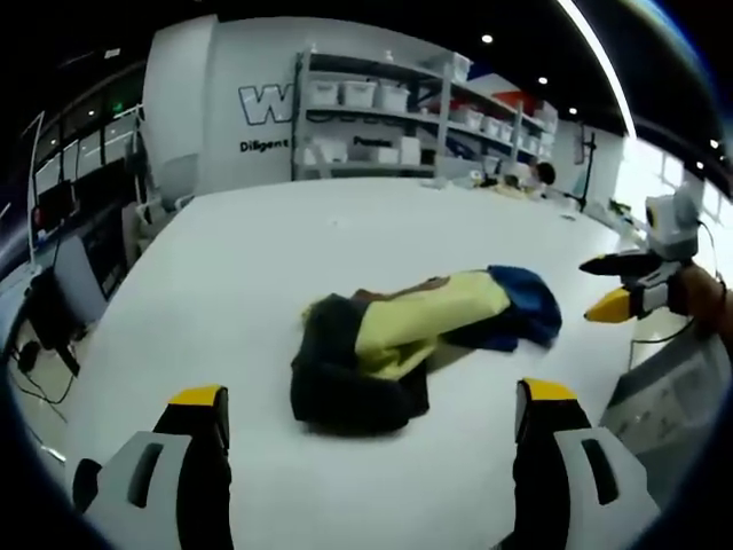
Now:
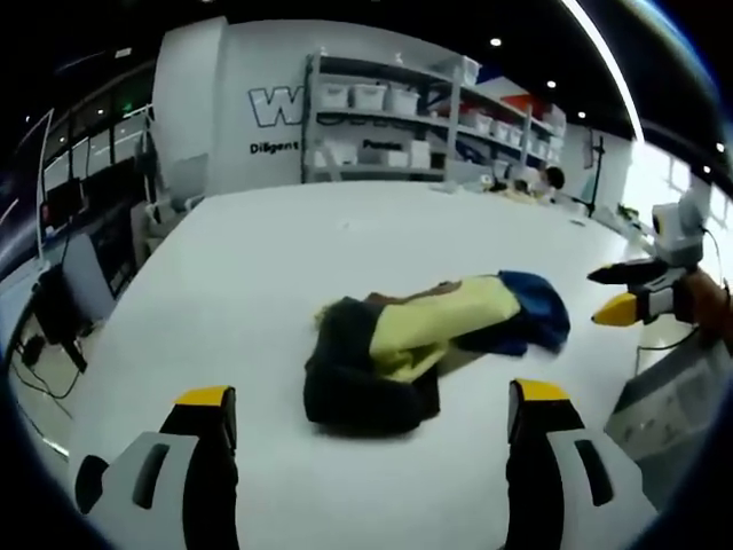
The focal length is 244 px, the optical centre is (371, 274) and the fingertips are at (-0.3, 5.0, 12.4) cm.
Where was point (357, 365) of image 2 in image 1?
[343, 363]
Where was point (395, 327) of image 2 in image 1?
[381, 323]
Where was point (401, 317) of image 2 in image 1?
[387, 314]
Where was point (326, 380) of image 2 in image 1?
[311, 379]
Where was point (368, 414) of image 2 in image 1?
[355, 412]
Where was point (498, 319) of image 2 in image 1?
[488, 314]
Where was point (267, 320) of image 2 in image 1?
[255, 318]
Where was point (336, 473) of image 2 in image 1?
[325, 473]
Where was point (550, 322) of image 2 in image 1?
[540, 317]
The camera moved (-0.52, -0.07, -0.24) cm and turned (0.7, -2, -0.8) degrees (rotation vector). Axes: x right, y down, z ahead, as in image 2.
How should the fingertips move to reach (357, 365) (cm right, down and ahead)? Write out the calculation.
Same point in image 1: (343, 363)
Lens distortion: small
Corrected for the turn = (343, 363) rotated by (-0.7, 2, 0.8) degrees = (350, 366)
Shift in x = 350 - 357 = -7 px, too small to triangulate
Estimated depth ~ 17.0 cm
Right of the camera ~ -1.0 cm
Down from the camera ~ 6.7 cm
Offset = (right, down, depth) - fingertips = (-1.0, 6.7, 17.0) - (-0.3, 5.0, 12.4) = (-0.7, 1.7, 4.6) cm
Is that point where the fingertips would close? no
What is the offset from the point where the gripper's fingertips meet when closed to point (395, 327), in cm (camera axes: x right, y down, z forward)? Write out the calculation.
Same point in image 1: (381, 323)
Lens distortion: small
Corrected for the turn = (381, 323) rotated by (-0.7, 2, 0.8) degrees = (389, 326)
Shift in x = 389 - 395 = -6 px, too small to triangulate
Estimated depth ~ 19.2 cm
Right of the camera = (x - centre x) * depth / focal length = (395 - 371) * 19.2 / 244 = 1.9 cm
Down from the camera = (y - centre y) * depth / focal length = (327 - 274) * 19.2 / 244 = 4.2 cm
Offset = (right, down, depth) - fingertips = (1.9, 4.2, 19.2) - (-0.3, 5.0, 12.4) = (2.2, -0.8, 6.8) cm
Is that point where the fingertips would close? no
